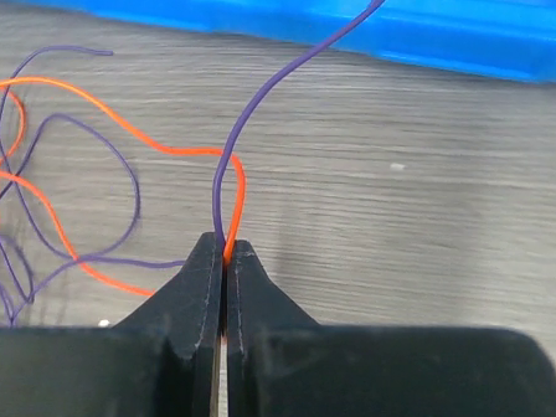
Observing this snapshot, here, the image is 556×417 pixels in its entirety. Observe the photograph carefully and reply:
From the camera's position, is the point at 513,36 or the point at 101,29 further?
the point at 101,29

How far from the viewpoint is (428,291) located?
0.764 feet

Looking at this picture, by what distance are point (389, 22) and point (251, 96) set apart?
8.6 centimetres

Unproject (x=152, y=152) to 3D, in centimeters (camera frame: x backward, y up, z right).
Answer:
(-26.5, 3.1, -7.0)

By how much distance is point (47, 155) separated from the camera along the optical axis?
27.5 cm

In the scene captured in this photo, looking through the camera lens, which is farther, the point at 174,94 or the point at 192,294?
the point at 174,94

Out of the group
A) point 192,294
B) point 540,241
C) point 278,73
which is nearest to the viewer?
point 192,294

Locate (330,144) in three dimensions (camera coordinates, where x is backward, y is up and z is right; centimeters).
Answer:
(-25.0, 3.3, 2.6)

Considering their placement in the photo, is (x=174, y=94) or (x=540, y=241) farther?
(x=174, y=94)

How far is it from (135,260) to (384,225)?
0.130m

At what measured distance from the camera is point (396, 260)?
237mm

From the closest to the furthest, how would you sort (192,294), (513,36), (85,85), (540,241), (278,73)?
(192,294) < (513,36) < (540,241) < (278,73) < (85,85)

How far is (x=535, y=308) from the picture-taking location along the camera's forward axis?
0.738 ft

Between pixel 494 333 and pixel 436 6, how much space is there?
0.187m

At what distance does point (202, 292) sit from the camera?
0.324ft

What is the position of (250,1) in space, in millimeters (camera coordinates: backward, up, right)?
(-210, 91, -12)

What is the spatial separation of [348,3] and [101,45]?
15.7 centimetres

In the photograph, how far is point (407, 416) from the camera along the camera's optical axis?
3.2 centimetres

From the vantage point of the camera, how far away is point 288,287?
0.796 feet

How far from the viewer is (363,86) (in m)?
0.252

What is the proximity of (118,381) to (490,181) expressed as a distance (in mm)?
233

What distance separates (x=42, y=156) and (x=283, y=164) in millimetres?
144

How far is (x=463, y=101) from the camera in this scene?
24.3 cm
